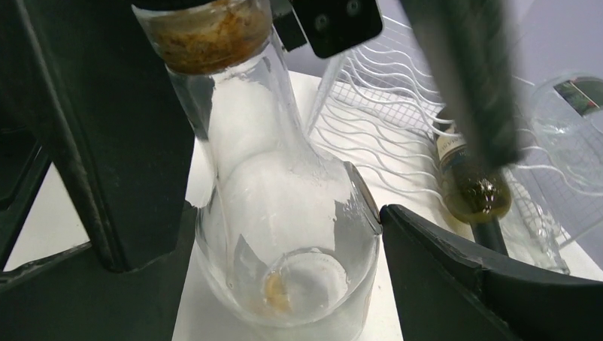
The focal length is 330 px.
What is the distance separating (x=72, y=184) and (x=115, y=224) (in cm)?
1.2

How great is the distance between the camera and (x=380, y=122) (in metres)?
0.558

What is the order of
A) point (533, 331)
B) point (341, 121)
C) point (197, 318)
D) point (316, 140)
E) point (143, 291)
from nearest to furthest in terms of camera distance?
point (533, 331) < point (143, 291) < point (197, 318) < point (316, 140) < point (341, 121)

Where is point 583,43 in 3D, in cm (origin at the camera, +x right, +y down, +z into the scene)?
(48.4, -21.9, 56.5)

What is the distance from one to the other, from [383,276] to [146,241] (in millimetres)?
293

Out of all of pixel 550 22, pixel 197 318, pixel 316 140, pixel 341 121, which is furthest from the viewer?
pixel 550 22

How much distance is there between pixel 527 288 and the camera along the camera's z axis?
6.1 cm

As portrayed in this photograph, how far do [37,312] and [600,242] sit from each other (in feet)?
2.287

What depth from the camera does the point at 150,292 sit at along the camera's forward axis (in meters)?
0.096

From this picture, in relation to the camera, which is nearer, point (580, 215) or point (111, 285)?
point (111, 285)

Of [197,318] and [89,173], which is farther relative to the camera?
[197,318]

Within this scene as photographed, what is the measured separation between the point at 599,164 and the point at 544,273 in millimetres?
393

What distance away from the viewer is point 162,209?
0.267ft

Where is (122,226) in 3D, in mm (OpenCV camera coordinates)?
(-40, 12, 71)

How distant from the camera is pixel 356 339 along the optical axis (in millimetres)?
270

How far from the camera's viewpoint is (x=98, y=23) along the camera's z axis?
63mm

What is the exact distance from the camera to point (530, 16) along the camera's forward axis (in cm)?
65.2

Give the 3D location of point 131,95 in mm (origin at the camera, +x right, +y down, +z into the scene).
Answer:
(-38, -17, 71)

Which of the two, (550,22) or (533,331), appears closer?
(533,331)

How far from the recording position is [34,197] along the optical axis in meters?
0.255

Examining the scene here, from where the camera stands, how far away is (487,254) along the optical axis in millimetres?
92

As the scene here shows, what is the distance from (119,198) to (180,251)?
0.061 m

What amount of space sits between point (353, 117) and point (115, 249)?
1.638 feet
